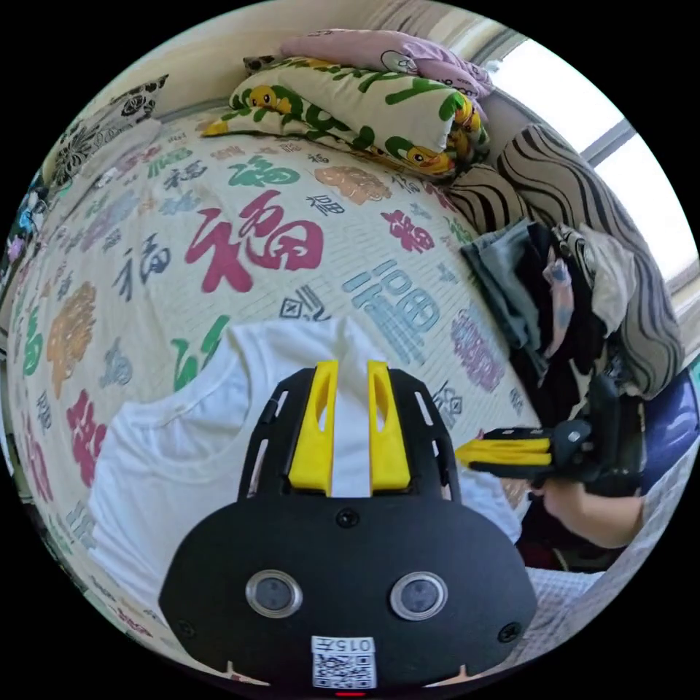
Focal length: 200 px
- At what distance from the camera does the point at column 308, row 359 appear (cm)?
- ~21.1 centimetres
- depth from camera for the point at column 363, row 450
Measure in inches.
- ~7.8 inches
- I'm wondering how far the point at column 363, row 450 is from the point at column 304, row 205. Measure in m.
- ~0.364 metres
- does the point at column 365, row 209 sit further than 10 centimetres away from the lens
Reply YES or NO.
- YES
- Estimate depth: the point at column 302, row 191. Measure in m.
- ~0.288 metres
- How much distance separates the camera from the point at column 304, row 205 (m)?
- ~0.276 metres
